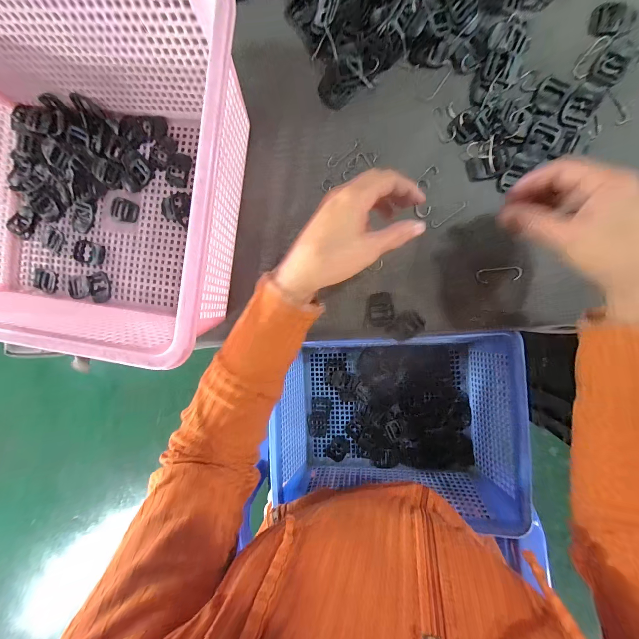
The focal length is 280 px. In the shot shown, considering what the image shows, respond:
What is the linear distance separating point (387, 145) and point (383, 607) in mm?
399

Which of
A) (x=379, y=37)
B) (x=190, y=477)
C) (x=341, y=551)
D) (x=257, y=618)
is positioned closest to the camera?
(x=257, y=618)

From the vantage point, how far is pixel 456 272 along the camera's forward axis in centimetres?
30.9

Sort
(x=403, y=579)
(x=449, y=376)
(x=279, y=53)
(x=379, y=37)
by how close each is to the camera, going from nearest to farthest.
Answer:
1. (x=403, y=579)
2. (x=379, y=37)
3. (x=279, y=53)
4. (x=449, y=376)

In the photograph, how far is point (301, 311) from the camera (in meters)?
0.23

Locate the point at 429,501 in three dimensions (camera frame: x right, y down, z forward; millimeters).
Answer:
(115, 191, 293)

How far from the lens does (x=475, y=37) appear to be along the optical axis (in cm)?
29.6

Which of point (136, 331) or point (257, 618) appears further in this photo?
point (136, 331)

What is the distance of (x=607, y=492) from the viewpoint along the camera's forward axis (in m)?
0.23

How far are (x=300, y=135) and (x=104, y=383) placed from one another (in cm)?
153.8

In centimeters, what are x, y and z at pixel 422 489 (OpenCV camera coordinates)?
(11.3, 18.7, 30.7)

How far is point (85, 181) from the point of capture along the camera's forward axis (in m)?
0.36

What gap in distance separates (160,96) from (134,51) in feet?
0.16

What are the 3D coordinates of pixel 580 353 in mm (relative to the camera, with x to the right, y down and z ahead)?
(225, 29, 241)

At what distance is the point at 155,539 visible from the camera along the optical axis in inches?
7.43

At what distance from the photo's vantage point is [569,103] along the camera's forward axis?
288 millimetres

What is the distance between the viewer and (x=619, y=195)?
0.20m

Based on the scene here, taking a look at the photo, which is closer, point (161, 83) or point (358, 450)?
point (161, 83)

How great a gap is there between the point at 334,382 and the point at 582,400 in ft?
0.95

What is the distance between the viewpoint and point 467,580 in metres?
0.18

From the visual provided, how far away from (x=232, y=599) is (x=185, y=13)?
0.43 meters

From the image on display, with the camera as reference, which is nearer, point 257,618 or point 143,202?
point 257,618

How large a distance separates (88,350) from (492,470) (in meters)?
0.47
